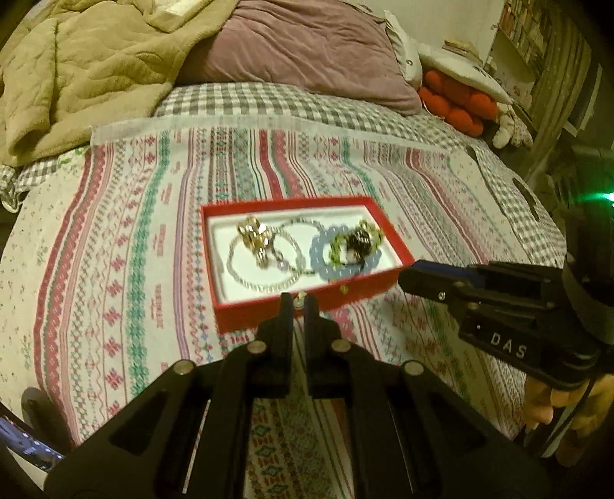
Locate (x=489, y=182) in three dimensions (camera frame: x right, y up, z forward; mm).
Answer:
(489, 153, 437)

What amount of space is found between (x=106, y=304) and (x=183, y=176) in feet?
0.59

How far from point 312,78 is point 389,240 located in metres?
0.51

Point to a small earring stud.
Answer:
(298,298)

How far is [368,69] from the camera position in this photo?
548 millimetres

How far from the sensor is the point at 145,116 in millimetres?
275

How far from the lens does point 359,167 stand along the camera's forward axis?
37.3 cm

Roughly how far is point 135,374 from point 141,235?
0.13m

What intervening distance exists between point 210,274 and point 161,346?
78mm

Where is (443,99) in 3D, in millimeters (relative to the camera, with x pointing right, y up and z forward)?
(581, 566, 674)

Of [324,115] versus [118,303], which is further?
[324,115]

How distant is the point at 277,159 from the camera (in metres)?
0.35

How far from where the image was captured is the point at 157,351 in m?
0.15

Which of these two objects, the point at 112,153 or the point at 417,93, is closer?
the point at 112,153

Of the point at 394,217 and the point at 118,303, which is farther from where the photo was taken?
the point at 394,217

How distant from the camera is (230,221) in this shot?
192 mm

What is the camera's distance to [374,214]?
238 millimetres

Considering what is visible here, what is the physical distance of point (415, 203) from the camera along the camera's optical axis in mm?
338
